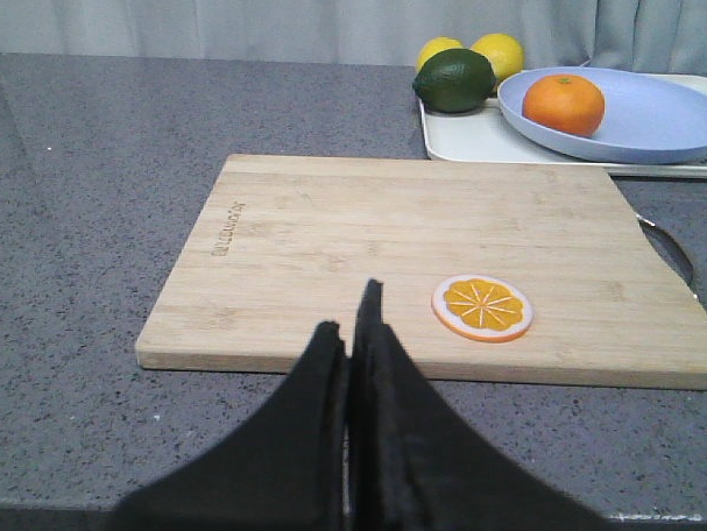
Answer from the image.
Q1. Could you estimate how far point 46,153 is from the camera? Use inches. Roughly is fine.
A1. The distance between the lens and point 46,153 is 21 inches.

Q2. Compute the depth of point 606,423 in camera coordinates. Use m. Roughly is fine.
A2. The z-distance from the camera to point 606,423 is 0.30 meters.

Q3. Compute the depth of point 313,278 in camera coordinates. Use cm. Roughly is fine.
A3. Relative to the camera, point 313,278 sits at a depth of 37 centimeters.

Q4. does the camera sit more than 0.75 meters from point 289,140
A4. No

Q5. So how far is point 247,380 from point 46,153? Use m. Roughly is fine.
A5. The distance separating point 247,380 and point 46,153 is roughly 0.36 meters.

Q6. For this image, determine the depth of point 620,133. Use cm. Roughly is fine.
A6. Point 620,133 lies at roughly 60 centimeters from the camera.

